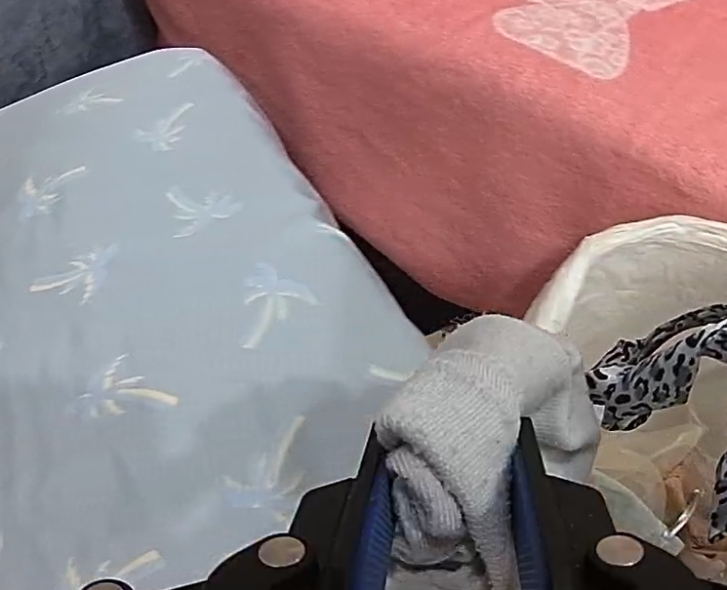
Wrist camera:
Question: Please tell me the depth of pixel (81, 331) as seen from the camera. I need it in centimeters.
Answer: 30.0 cm

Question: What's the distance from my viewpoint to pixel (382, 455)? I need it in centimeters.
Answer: 10.4 cm

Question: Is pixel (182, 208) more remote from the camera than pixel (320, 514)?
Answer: Yes

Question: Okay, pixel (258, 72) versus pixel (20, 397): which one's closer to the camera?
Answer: Pixel (20, 397)

